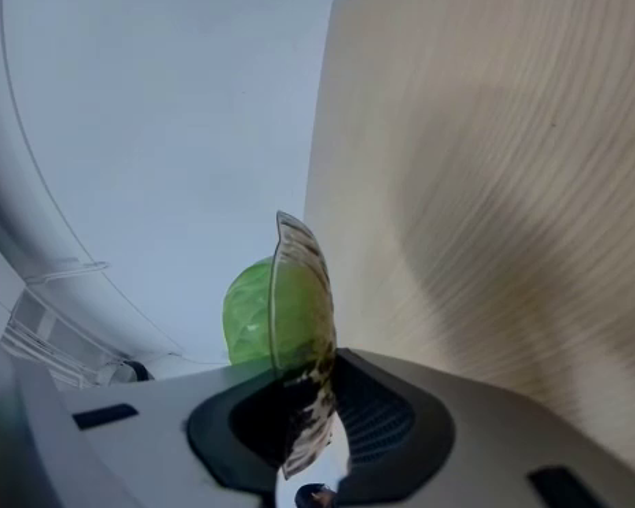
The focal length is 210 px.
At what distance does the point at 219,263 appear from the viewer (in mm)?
1138

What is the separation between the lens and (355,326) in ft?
1.083

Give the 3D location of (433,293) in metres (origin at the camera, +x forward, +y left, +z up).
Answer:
(0.155, -0.095, -0.033)

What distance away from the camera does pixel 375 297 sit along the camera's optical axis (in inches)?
10.26

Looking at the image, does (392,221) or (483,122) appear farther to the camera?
(392,221)

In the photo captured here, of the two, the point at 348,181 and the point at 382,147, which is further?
the point at 348,181

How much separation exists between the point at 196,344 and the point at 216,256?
1588 mm

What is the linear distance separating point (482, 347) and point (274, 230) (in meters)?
0.993

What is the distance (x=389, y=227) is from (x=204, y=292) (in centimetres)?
143.7

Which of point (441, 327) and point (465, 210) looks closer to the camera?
point (465, 210)

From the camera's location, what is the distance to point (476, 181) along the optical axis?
109 mm

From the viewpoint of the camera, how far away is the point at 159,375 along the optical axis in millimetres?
1957

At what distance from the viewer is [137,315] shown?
1.432 metres

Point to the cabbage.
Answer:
(244, 315)

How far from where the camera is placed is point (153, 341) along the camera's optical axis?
186.2 cm

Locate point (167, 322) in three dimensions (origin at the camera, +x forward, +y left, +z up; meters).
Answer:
(1.582, 1.348, -0.615)

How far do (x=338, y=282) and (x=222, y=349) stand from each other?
2.389 meters

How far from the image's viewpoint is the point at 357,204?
0.316 m
